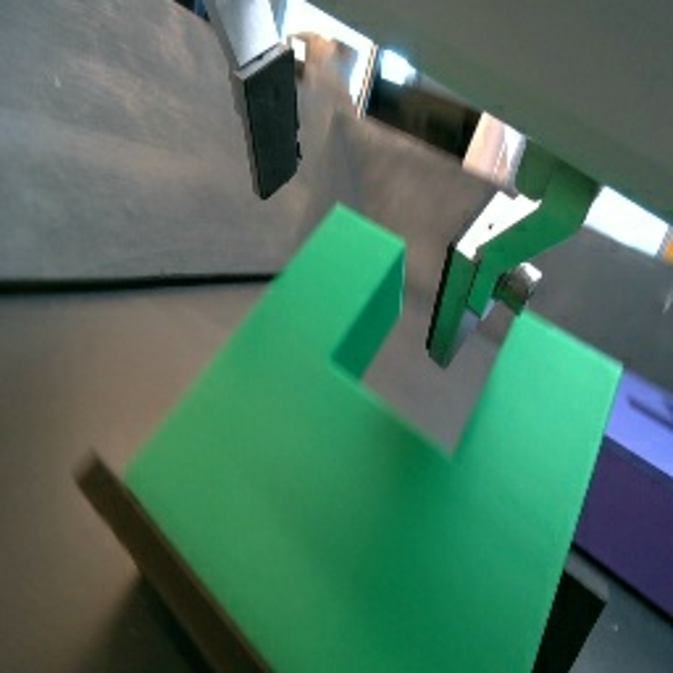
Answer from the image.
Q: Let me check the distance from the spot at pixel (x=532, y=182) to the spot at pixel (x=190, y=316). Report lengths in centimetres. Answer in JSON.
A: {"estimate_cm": 22.8}
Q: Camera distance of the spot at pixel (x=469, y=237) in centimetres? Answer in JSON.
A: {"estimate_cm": 11.1}
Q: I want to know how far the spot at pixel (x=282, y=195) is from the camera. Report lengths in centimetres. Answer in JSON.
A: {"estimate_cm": 43.9}
